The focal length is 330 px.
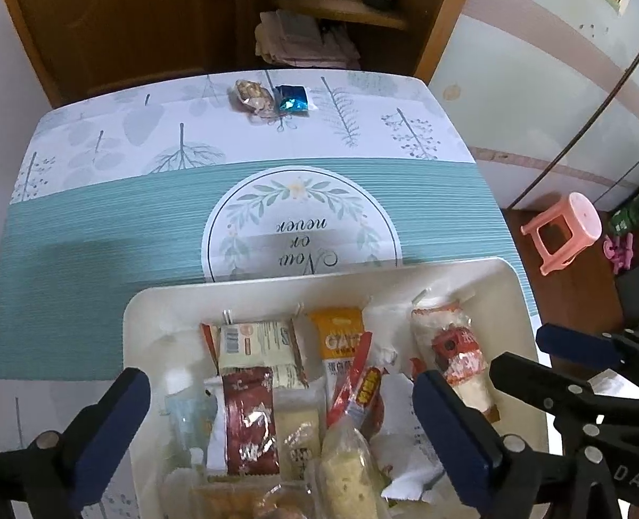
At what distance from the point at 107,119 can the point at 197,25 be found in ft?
2.96

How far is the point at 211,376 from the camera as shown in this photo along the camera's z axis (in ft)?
0.83

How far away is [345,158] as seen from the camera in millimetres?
387

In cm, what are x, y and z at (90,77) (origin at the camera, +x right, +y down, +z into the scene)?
(-90.9, -78.8, 96.0)

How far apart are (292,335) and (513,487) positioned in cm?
22.5

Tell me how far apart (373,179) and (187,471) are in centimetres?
34.9

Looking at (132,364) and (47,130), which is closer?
(132,364)

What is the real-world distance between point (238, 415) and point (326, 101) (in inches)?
16.21

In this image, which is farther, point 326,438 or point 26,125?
point 26,125

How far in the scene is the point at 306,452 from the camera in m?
0.22

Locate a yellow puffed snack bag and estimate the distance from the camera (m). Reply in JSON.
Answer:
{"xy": [345, 480], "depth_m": 0.175}

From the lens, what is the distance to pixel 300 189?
0.35m

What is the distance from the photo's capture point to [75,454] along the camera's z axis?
5.3 centimetres

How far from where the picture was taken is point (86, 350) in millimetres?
242

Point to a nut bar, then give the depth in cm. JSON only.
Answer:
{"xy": [250, 97], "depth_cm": 37.2}

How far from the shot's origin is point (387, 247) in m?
0.34

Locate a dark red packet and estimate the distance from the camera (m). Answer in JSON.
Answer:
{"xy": [250, 419], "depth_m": 0.206}

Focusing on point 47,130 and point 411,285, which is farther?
point 47,130

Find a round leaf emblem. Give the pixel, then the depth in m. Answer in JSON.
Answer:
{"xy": [301, 224], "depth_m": 0.336}

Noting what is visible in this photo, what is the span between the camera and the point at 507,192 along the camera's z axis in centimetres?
120.8

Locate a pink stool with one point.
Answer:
[584,217]

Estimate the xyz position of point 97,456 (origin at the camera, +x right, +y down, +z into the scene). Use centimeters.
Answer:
(-5.8, 5.2, 6.1)

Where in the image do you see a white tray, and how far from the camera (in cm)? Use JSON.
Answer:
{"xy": [143, 325], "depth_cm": 20.2}
